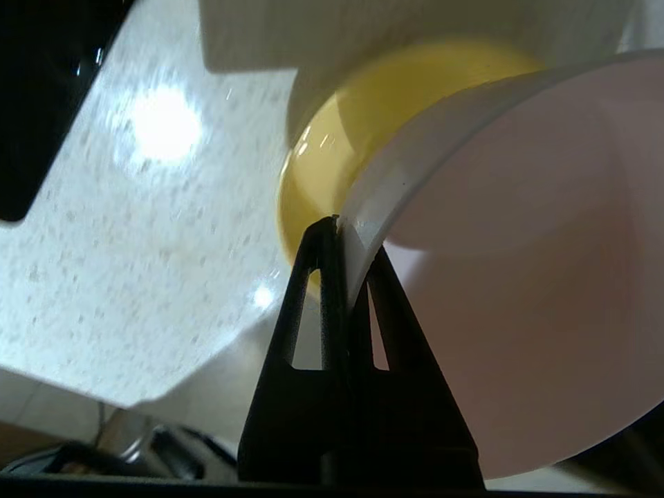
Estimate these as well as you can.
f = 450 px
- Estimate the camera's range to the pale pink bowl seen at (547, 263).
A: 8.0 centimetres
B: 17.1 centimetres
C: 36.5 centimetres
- B
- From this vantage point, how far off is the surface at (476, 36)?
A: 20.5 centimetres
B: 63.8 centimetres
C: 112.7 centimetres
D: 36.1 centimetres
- A
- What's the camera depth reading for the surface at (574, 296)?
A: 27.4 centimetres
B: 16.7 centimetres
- B
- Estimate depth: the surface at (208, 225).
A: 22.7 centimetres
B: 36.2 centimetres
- A
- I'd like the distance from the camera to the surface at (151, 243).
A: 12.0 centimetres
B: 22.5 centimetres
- B
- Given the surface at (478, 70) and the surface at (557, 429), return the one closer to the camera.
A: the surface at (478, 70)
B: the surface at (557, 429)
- B
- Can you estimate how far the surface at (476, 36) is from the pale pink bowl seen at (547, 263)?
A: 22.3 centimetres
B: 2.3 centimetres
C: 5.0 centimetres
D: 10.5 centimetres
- D
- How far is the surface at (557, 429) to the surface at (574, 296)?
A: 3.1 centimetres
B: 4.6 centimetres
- B
